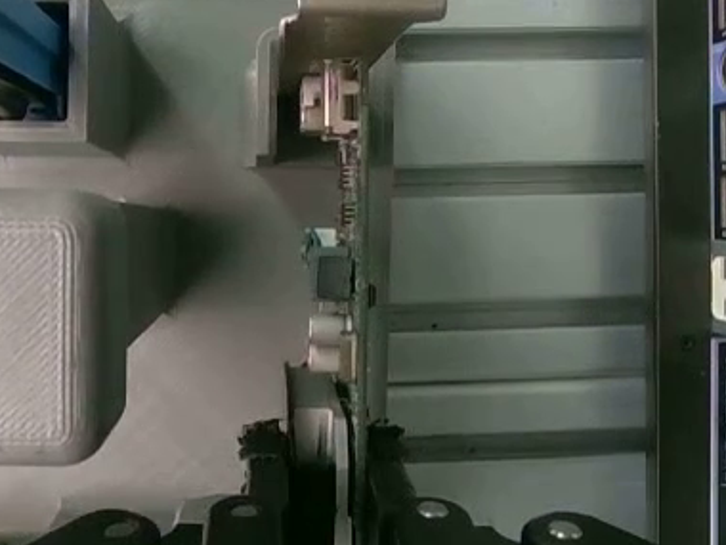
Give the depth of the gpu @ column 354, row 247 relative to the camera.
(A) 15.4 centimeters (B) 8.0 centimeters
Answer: A
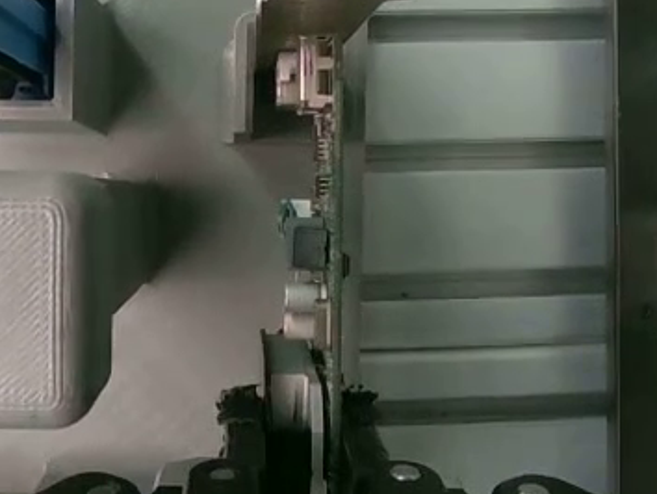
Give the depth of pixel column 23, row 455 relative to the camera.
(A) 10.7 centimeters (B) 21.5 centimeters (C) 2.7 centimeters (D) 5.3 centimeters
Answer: B
